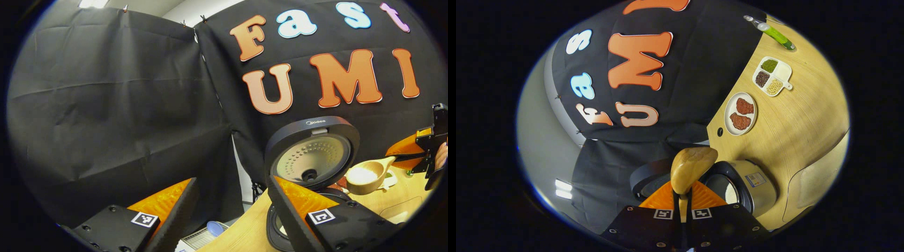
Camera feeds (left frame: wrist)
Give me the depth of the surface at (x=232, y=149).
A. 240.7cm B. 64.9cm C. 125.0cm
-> C
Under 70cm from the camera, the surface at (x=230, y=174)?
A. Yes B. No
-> B
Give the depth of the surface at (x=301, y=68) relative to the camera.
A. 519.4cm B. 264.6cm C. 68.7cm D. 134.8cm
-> C
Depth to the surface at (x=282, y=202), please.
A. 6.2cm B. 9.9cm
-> B
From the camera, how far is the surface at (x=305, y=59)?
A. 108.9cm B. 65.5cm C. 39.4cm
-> B
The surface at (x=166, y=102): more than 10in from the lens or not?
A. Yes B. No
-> A
